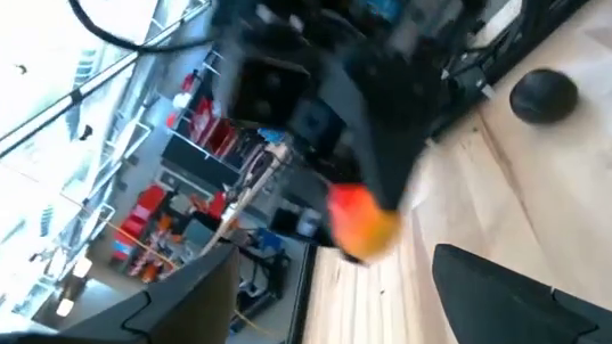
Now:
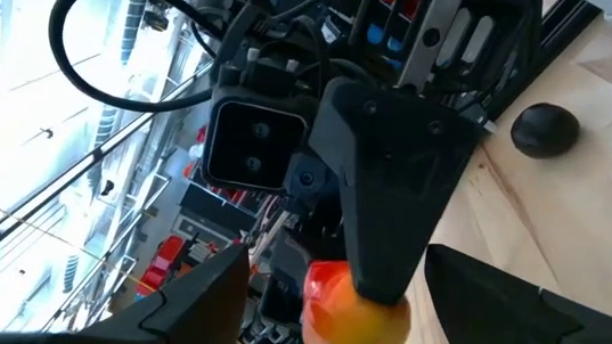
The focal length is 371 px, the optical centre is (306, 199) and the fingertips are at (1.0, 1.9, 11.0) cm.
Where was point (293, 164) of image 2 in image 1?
[302, 110]
